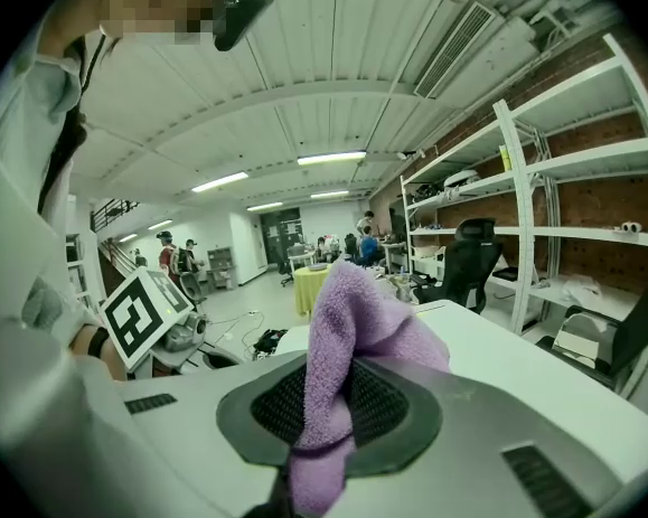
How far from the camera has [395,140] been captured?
2876 millimetres

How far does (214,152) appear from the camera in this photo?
2489 mm

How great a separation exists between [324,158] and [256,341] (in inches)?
120.79

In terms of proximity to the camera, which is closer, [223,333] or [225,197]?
[223,333]

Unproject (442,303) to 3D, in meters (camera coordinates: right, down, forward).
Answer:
(0.438, 0.164, 0.529)

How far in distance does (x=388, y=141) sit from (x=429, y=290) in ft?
10.222

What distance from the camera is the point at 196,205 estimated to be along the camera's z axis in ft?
15.016

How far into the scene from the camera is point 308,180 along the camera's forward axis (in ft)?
15.484

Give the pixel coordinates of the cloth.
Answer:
(354, 319)

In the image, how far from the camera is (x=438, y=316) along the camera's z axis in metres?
0.461

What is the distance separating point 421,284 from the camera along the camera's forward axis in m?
1.262

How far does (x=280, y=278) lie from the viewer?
543.0 centimetres

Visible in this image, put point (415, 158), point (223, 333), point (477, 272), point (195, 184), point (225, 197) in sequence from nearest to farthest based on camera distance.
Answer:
point (477, 272) < point (223, 333) < point (415, 158) < point (195, 184) < point (225, 197)

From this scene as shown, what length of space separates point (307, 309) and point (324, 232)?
3.779 metres

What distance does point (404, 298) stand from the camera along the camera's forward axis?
2.331m

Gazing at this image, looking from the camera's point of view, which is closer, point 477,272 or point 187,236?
point 477,272

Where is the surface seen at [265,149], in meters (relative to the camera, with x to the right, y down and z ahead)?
(-1.111, -2.072, 2.822)

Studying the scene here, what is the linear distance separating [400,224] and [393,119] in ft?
7.355
